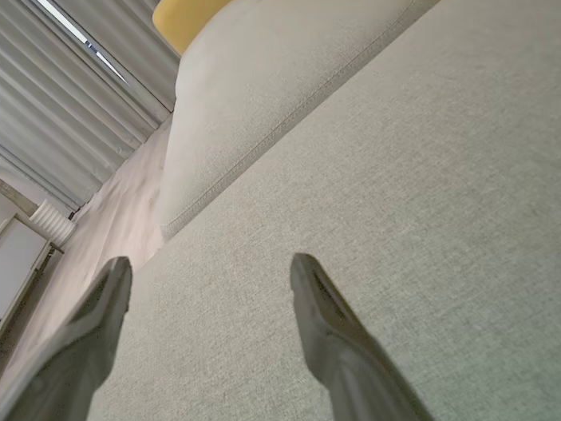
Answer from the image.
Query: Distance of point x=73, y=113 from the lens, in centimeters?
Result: That's 347.5 centimeters.
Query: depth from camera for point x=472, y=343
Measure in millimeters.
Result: Its depth is about 168 millimeters.
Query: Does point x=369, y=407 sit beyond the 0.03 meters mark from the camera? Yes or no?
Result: Yes
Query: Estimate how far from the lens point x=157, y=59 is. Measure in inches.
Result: Maybe 135.5 inches.
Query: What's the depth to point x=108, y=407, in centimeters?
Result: Maybe 28.6 centimeters.
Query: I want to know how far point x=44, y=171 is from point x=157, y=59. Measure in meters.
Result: It's about 1.595 meters.
